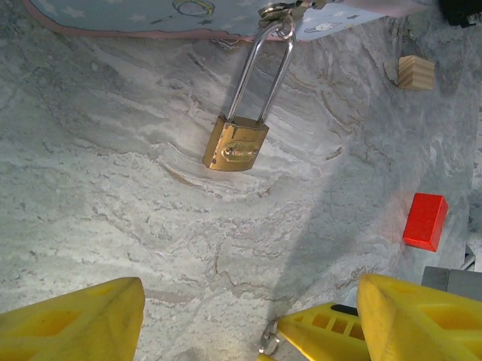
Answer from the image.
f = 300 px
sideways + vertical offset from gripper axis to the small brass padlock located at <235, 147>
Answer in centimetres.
0.5 cm to the left; 2.3 cm up.
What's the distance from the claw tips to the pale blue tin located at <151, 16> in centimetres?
10.2 cm.
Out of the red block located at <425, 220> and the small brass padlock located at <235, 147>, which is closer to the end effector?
The small brass padlock.
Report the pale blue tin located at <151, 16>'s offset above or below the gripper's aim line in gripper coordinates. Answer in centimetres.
7.9 cm up.
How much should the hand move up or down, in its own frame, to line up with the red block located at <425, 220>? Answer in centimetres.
11.9 cm down.
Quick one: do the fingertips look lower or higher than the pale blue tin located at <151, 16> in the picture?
Lower.
